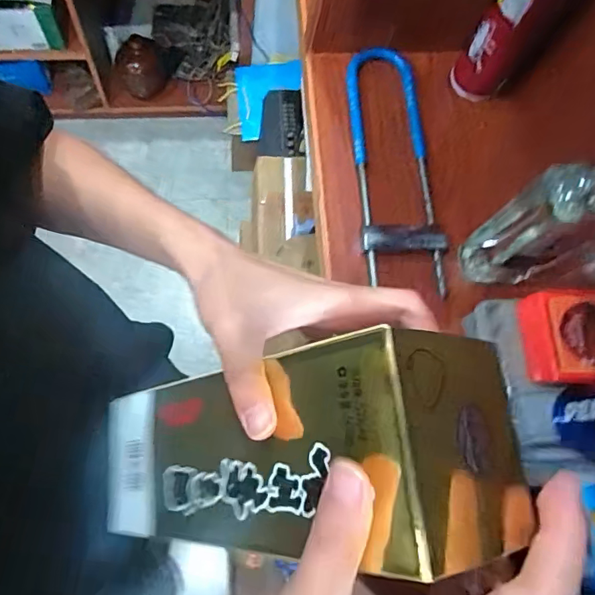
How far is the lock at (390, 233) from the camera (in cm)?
60.6
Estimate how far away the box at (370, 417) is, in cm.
26.9
